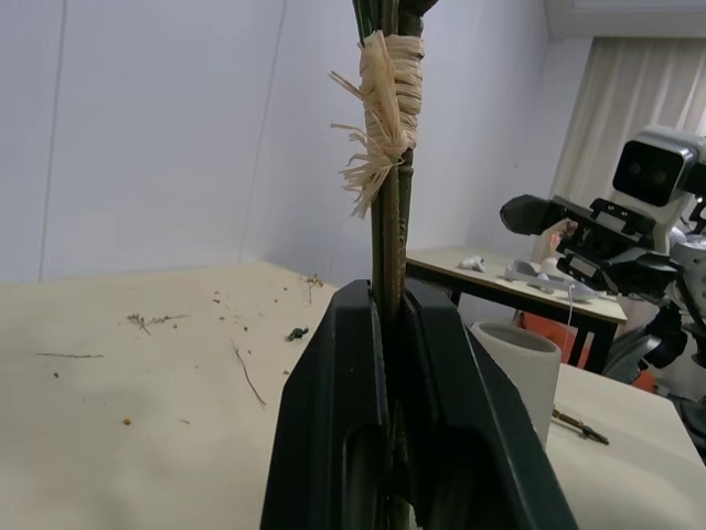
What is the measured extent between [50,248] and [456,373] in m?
0.693

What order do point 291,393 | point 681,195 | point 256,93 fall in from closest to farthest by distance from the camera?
point 291,393
point 681,195
point 256,93

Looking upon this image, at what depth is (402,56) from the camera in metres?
0.085

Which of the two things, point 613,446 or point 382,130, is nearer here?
point 382,130

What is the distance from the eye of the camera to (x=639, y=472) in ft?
1.488

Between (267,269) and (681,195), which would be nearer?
(681,195)

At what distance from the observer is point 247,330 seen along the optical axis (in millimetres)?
550

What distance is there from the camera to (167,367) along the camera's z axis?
0.416m

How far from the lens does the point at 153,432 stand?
1.048 feet

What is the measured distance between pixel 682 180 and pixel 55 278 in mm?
718

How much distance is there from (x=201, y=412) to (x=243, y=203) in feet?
1.860

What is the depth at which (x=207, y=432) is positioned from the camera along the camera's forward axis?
335 millimetres

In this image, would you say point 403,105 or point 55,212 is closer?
point 403,105

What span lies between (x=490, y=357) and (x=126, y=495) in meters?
0.276

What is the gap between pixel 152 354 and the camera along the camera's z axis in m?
0.433

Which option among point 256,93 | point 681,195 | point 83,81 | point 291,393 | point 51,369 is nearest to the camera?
point 291,393

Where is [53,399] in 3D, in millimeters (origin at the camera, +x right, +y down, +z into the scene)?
(-229, 101, 328)

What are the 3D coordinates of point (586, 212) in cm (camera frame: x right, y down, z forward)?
(15.4, -3.6, 28.5)

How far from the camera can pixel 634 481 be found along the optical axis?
432 millimetres

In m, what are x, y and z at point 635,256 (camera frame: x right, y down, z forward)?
(0.174, -0.006, 0.265)

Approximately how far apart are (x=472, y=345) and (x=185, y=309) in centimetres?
56.3

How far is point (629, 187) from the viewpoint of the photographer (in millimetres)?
269
